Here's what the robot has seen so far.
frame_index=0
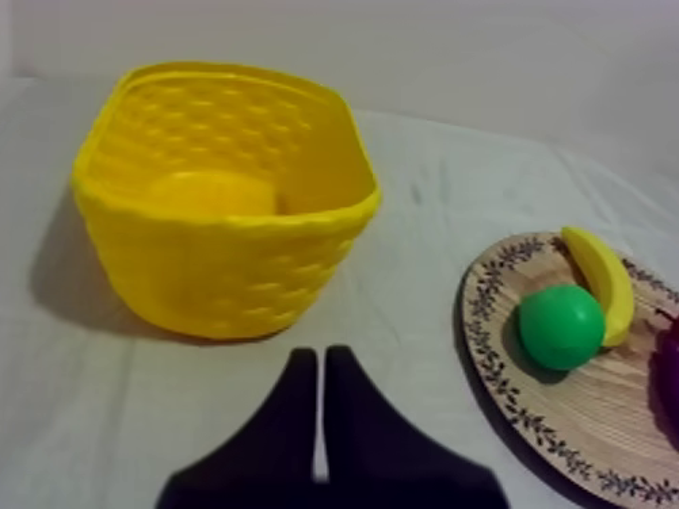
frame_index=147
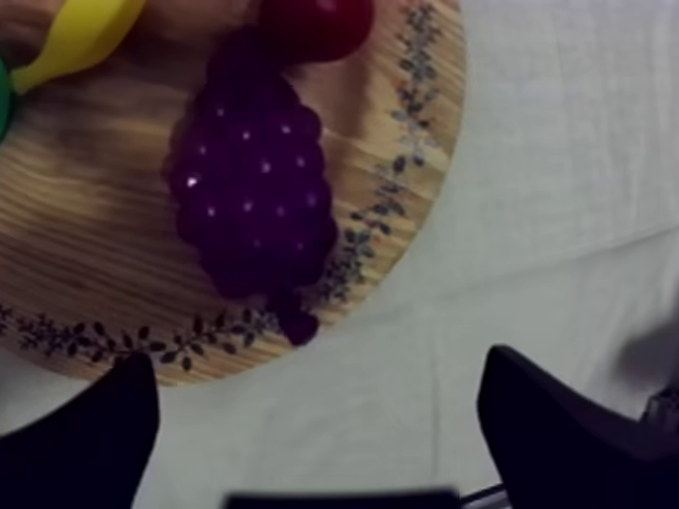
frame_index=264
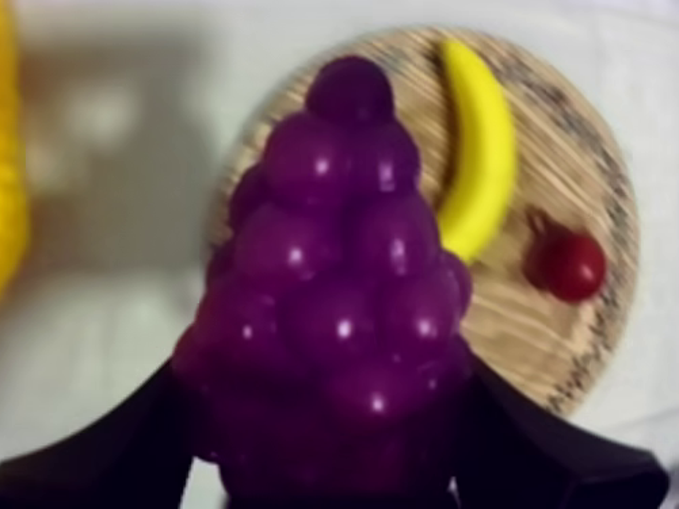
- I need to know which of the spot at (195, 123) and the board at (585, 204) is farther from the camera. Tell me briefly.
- It would be the board at (585, 204).
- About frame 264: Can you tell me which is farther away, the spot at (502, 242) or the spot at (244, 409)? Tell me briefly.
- The spot at (502, 242) is further away.
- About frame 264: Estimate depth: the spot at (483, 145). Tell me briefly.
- Its depth is about 31.2cm.
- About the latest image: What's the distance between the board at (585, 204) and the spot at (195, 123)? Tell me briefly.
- It's about 28.4cm.
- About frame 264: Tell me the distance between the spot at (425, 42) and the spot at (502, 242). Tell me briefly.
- My estimate is 14.9cm.
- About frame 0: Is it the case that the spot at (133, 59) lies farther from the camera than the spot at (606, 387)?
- Yes
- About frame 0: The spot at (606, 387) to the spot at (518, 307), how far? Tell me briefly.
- About 10.6cm apart.
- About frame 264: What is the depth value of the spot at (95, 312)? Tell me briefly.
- The depth is 32.1cm.
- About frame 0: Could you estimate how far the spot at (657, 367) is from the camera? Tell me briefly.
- Around 41.1cm.
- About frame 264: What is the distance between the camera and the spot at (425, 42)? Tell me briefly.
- Estimated at 32.0cm.
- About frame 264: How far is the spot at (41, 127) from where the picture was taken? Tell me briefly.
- It's roughly 29.4cm from the lens.
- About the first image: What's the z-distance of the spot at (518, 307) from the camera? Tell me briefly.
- I'd estimate 43.6cm.
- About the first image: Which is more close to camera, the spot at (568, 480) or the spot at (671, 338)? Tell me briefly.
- The spot at (568, 480) is nearer.
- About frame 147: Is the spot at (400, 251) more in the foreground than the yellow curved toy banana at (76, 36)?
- No
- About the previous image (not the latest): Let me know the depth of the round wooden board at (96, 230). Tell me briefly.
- 24.1cm, roughly.
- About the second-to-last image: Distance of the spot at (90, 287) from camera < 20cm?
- No
